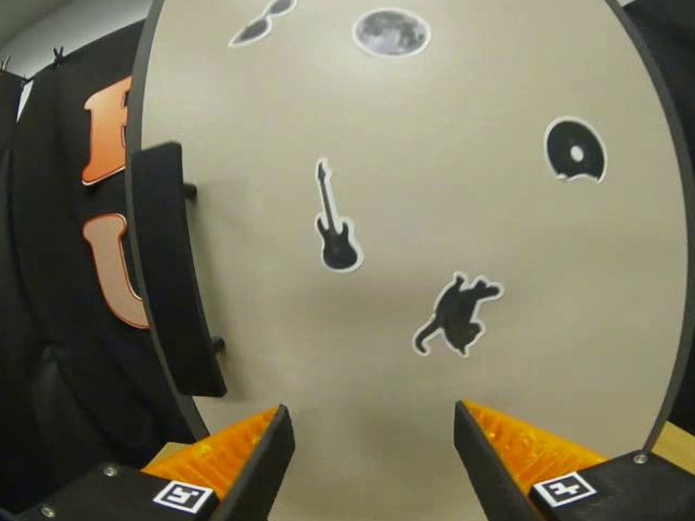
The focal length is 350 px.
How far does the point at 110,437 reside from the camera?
79.3 cm

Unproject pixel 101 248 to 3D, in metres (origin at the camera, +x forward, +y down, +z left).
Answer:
(0.801, -0.034, 0.705)

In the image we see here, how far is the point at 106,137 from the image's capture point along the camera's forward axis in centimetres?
76.4

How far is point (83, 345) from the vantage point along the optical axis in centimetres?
83.2

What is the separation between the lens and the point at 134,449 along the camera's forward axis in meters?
0.842

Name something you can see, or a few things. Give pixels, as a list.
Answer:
- sticker-covered door (430, 213)

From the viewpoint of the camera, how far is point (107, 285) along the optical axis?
82.1 cm

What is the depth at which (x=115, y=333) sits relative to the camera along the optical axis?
87.2 centimetres

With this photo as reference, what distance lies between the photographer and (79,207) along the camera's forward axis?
0.793m

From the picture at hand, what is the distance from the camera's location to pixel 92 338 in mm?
850

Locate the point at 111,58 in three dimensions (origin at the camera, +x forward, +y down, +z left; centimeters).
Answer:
(72.0, -72.3, 77.9)
